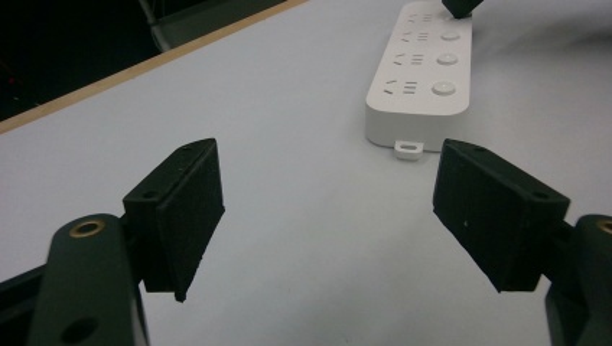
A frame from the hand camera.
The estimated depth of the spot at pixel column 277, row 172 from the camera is twenty-four centimetres.
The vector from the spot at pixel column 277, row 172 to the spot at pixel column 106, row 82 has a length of thirty-three centimetres.
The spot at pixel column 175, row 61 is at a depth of forty-three centimetres.
